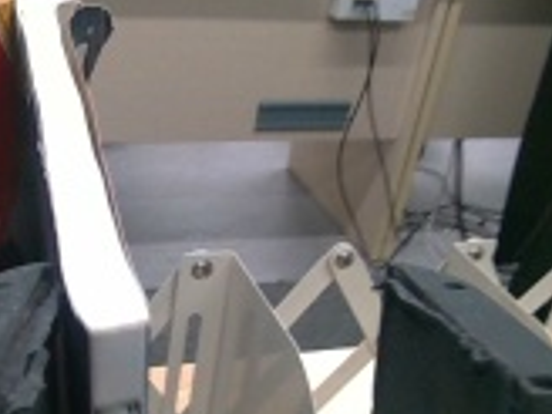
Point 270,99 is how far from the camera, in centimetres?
162
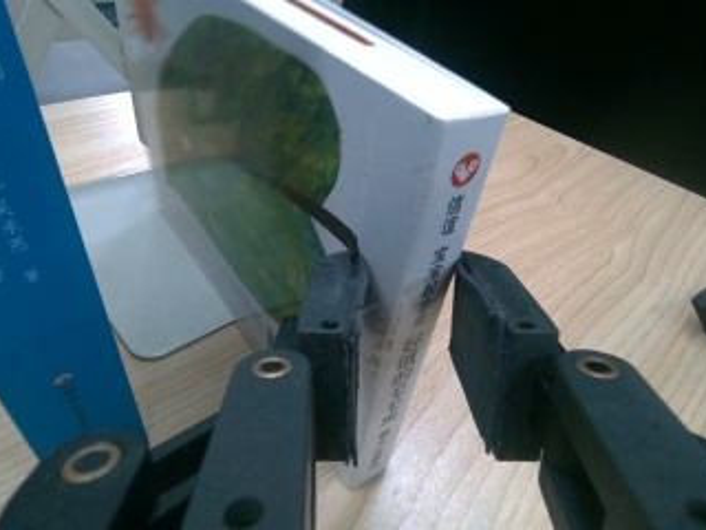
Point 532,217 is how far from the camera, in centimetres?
30
